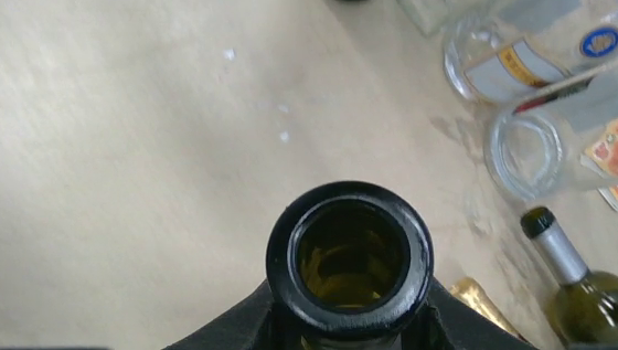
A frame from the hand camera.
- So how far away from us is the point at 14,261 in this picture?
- 11.7 in
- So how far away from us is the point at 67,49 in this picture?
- 12.9 in
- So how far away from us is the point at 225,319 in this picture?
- 3.7 in
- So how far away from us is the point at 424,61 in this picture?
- 17.1 in
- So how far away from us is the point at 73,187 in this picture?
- 12.4 in
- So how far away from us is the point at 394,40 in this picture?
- 16.8 in
